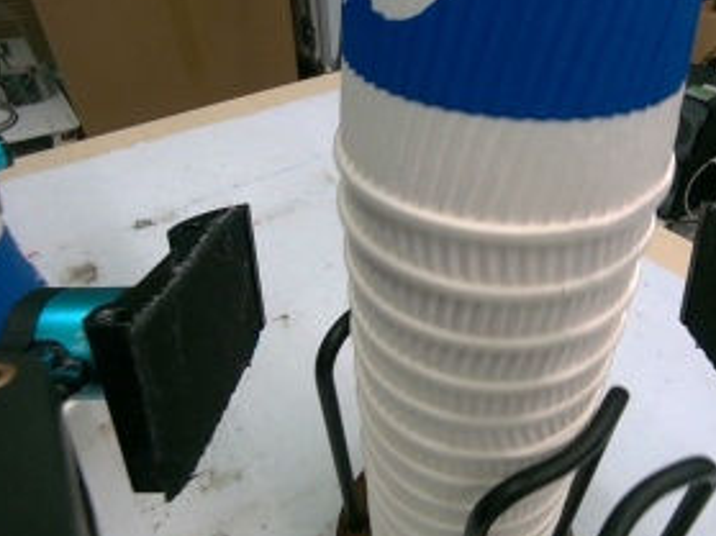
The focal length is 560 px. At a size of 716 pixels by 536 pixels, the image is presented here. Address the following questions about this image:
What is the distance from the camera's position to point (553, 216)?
101 mm

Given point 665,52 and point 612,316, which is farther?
point 612,316

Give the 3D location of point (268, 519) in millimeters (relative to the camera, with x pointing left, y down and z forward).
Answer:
(42, 120, 274)

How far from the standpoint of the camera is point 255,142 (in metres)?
0.577

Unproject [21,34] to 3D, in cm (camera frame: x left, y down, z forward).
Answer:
(117.9, -83.0, 212.6)

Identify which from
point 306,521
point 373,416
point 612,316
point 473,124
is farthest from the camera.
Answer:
point 306,521

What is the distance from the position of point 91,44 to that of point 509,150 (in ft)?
6.467

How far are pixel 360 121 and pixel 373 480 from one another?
5.35 inches

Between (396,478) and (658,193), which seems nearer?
(658,193)

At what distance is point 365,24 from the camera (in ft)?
0.333

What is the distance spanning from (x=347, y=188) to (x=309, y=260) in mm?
299

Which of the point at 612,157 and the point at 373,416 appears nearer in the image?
the point at 612,157

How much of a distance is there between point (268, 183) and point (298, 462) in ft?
0.940

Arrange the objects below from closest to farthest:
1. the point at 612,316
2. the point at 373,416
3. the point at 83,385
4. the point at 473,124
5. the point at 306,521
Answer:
the point at 83,385
the point at 473,124
the point at 612,316
the point at 373,416
the point at 306,521

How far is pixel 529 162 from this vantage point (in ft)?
0.317

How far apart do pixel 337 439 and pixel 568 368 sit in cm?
11.0

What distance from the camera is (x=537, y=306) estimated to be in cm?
11.4

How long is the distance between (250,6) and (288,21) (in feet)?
0.495

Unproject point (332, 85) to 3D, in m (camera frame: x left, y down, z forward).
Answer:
(0.030, -0.225, 0.695)

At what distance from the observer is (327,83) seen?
2.290 ft

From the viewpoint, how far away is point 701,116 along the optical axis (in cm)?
131.3

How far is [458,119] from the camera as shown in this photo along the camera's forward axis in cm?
9.6

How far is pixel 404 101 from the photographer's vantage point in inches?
3.97
